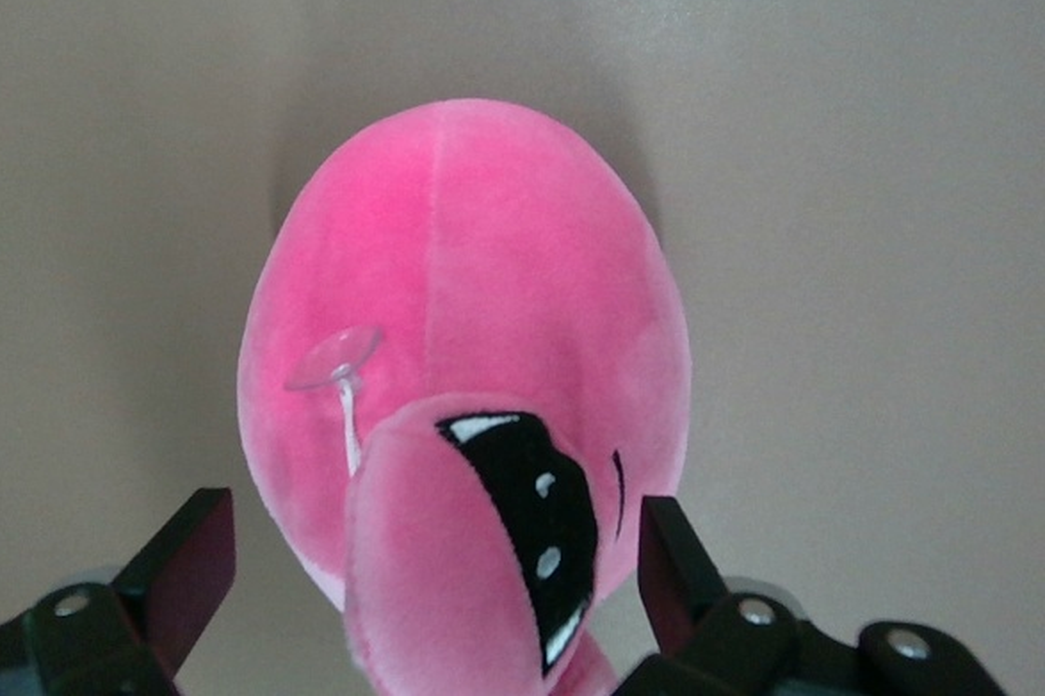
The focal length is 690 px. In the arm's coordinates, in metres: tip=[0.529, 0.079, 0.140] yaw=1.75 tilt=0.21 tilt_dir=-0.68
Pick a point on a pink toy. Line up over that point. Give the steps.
Pink toy: at (469, 323)
Where the gripper would land: (505, 353)
Gap right in the picture ≈ 0.006 m (as if seen from straight overhead; perspective puts the point's pixel left of the landing spot)
Gap up in the picture ≈ 0.050 m
Picture right, in the arm's axes = (cos(yaw), sin(yaw)) = (cos(1.75), sin(1.75)) = (-0.178, 0.984)
Picture up, in the arm's axes = (-sin(yaw), cos(yaw)) = (-0.984, -0.178)
Move = gap right × picture right + gap up × picture up = 0.006 × (-0.178, 0.984) + 0.050 × (-0.984, -0.178) = (-0.050, -0.003) m
Target = tip + move = (0.529, 0.079) + (-0.050, -0.003) = (0.479, 0.076) m
Length of the move = √((-0.050)² + (-0.003)²) = 0.050 m
Lined up already (within 0.02 m)? 0.050 ≥ 0.02, so no
